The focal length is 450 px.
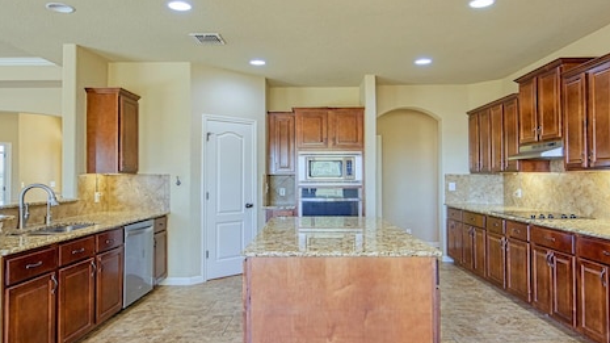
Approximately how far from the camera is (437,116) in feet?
21.4

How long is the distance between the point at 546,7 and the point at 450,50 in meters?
1.27

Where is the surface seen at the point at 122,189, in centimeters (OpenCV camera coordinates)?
(-214, 22, 526)

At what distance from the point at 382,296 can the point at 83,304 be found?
7.55ft

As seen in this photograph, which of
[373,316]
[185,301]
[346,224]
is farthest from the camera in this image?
[185,301]

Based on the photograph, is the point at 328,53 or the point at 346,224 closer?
the point at 346,224

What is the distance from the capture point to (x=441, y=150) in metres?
6.49

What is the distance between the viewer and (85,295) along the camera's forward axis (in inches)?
133

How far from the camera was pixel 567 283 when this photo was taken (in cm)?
343

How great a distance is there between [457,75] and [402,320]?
14.2 feet

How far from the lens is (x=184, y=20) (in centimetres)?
378

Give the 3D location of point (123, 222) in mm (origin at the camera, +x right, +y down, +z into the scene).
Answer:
(-1637, 462, 4046)

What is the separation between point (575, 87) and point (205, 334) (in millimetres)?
3711

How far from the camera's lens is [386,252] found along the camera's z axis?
2.35 metres

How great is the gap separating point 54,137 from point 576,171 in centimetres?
936

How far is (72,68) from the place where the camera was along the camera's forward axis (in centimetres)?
451

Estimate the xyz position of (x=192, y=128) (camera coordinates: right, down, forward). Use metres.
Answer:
(-1.32, -0.51, 5.23)

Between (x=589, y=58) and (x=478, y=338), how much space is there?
2651 millimetres

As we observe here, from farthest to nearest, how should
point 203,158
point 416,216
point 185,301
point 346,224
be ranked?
point 416,216 → point 203,158 → point 185,301 → point 346,224

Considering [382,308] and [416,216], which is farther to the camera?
[416,216]

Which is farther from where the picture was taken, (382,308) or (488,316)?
(488,316)

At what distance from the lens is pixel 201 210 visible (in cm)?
532

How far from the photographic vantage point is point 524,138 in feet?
15.3
